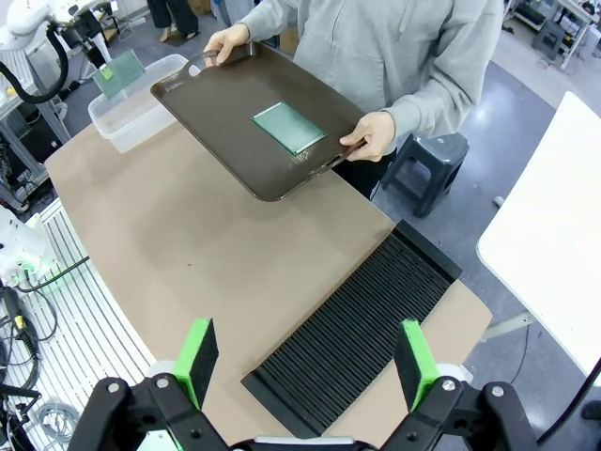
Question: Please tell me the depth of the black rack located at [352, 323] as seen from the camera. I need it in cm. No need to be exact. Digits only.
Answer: 65

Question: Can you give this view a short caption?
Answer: Person holding a brown tray over a worktable

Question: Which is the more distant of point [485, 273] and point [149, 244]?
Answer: point [485, 273]

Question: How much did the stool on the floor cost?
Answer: I can't tell what the stool cost from this image.

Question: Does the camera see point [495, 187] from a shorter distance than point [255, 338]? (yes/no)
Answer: No

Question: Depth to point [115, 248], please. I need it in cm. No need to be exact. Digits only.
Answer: 72

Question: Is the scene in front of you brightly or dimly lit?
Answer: Brightly lit

